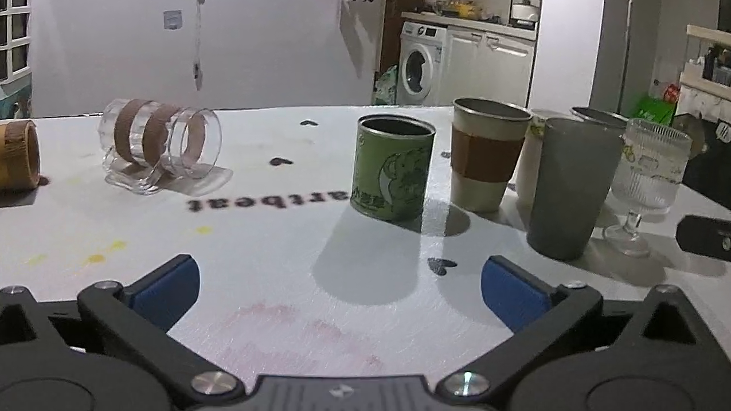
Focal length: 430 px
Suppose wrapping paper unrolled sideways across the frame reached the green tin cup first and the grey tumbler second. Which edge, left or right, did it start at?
left
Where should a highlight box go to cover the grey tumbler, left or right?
right
